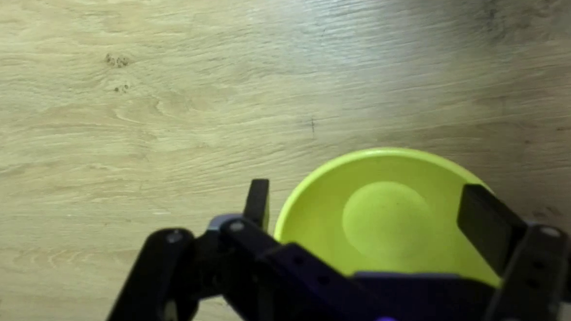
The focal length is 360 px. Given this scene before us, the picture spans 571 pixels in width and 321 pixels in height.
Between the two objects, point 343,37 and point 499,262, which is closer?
point 499,262

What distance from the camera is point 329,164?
0.824 ft

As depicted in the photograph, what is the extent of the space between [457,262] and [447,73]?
15.3 centimetres

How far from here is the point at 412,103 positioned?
29.1cm

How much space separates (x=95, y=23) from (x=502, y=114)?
38.3 centimetres

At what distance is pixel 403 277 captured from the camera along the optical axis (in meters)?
0.10

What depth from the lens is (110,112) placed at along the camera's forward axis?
380 millimetres

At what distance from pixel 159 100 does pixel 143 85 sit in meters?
0.02

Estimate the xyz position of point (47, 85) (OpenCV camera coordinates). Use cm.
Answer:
(-26.1, -8.2, 39.6)

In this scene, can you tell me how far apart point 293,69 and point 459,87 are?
136mm

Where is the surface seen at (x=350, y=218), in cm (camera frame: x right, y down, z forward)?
(5.9, 5.2, 32.3)

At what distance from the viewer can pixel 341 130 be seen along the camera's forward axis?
312 mm

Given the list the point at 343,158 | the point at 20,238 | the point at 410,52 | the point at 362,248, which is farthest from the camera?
the point at 20,238

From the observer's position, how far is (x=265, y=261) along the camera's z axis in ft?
0.30

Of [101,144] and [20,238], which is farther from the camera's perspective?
[20,238]

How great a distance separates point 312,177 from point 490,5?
184mm

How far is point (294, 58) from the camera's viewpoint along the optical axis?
310 mm

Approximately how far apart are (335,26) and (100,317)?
1.425 ft

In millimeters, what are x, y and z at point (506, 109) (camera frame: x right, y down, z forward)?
(170, -40, 273)

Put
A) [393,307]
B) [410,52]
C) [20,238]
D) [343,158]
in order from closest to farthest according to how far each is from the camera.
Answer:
1. [393,307]
2. [343,158]
3. [410,52]
4. [20,238]

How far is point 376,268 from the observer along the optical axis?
1.064ft

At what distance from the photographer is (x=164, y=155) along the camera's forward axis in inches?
14.58

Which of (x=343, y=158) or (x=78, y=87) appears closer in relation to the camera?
(x=343, y=158)
